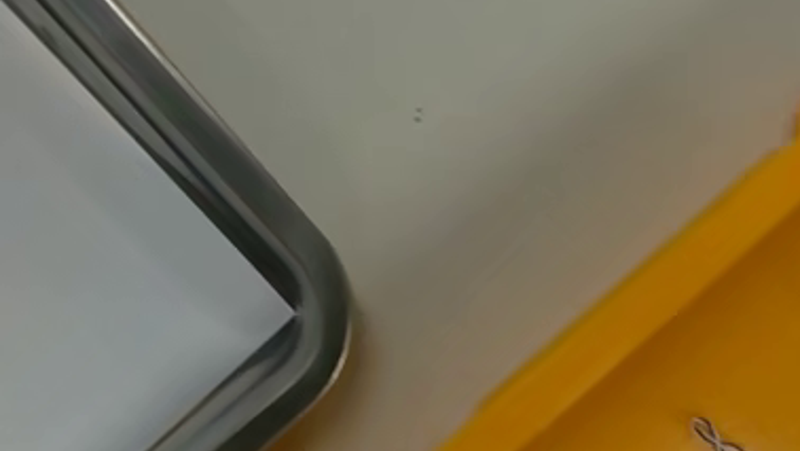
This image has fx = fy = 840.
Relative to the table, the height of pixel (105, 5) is 0.9 inches.
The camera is 11.8 inches above the table.
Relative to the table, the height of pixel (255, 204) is 0.8 inches.
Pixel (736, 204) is 2.5 inches above the table.
